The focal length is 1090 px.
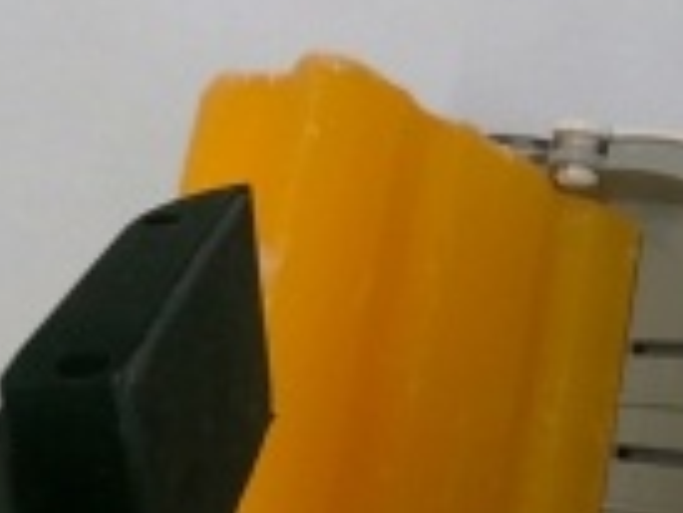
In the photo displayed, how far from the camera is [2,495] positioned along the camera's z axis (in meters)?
0.073

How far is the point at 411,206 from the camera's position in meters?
0.145

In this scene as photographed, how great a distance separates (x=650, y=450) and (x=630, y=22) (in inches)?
4.16

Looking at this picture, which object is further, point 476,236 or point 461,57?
point 461,57

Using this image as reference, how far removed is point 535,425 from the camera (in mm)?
150

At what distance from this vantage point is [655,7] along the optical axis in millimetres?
219

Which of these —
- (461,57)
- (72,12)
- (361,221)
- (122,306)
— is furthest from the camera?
(72,12)

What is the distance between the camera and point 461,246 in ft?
0.483

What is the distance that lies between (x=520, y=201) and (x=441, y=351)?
0.025 m

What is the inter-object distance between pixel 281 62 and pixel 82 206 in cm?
5.3

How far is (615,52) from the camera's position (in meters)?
0.219

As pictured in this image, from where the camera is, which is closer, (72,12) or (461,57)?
(461,57)

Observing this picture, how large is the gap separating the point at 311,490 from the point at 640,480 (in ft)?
0.157

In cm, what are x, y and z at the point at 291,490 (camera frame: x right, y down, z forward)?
(-0.6, 2.9, 13.3)

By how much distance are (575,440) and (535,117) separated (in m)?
0.088

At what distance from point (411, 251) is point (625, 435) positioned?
42 mm

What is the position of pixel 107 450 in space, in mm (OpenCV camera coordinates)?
(-16, 14, 78)

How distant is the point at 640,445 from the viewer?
150mm

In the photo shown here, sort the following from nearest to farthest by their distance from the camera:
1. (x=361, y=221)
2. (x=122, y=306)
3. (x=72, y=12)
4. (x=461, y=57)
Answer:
(x=122, y=306) < (x=361, y=221) < (x=461, y=57) < (x=72, y=12)

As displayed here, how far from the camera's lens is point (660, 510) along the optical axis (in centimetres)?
14.4

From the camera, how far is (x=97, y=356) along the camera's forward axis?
0.265ft

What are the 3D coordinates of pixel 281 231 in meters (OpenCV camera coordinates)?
(-0.007, -0.003, 0.138)
